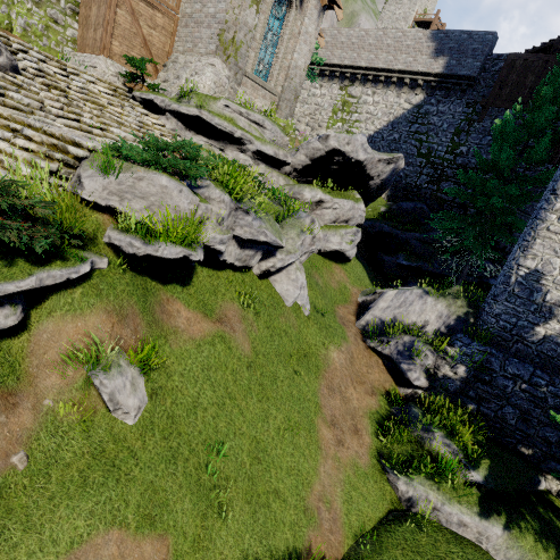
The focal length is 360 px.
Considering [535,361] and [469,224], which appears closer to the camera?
[535,361]

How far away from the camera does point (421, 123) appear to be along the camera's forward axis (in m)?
27.2

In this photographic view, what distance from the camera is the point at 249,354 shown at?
9.10 m

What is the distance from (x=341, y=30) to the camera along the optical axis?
30.4 m

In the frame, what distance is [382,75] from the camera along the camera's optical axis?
28.5 meters

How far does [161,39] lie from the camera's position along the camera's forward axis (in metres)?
16.9

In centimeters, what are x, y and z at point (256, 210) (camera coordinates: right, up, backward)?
(-66, 181, -988)

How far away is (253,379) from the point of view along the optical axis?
349 inches

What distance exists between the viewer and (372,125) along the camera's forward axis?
29.3m

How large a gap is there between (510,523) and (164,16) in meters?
22.2

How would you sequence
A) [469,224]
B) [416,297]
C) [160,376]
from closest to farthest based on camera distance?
[160,376] → [416,297] → [469,224]

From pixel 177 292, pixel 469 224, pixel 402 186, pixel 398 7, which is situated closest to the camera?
pixel 177 292

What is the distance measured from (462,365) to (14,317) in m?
12.6

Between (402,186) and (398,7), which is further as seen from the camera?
(398,7)

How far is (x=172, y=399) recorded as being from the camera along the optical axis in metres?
6.93

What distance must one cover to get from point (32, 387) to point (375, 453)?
29.8 ft

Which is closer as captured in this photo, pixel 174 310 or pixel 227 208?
pixel 174 310

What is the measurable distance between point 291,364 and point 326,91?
1101 inches

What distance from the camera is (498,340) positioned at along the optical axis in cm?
1259

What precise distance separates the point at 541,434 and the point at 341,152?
13.4 meters

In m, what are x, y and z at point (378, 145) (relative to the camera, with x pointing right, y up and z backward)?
(7.42, 10.02, -28.97)

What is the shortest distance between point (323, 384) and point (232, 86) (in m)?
13.4

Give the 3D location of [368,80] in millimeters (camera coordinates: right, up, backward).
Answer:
(6628, 14985, -29329)
